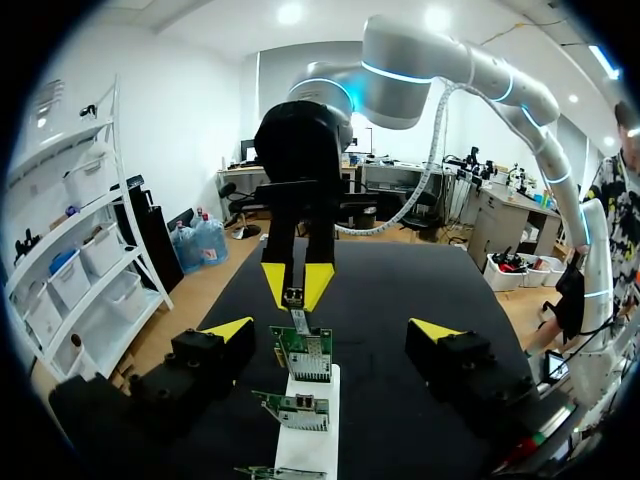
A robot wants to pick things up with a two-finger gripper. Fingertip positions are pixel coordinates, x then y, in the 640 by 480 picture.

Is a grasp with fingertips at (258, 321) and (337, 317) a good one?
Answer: Yes

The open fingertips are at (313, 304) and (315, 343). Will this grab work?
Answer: Yes

